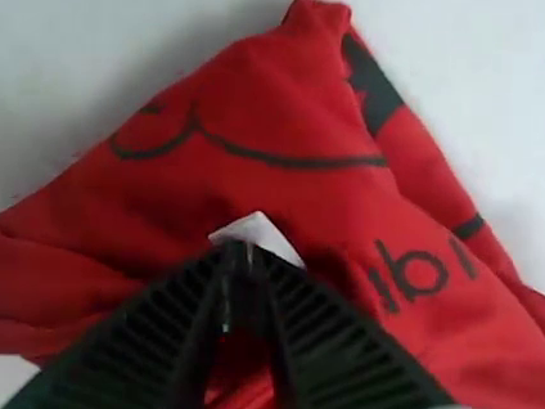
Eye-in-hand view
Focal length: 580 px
Please tell me the depth of pixel (x=532, y=394) as seen from the camera.

Approximately 15.2 centimetres.

Tell me the distance from the camera to the red shirt at (x=242, y=152).

Estimated at 13.9 centimetres.

Estimate the camera's range to pixel (x=482, y=314).

Estimated at 14.5 centimetres.

What is the true 3D distance from the red shirt at (x=242, y=152) to pixel (x=26, y=39)?

That's roughly 6.4 centimetres.

Where along the depth axis is pixel (x=152, y=396), counting from the camera?

Depth: 8.8 centimetres.

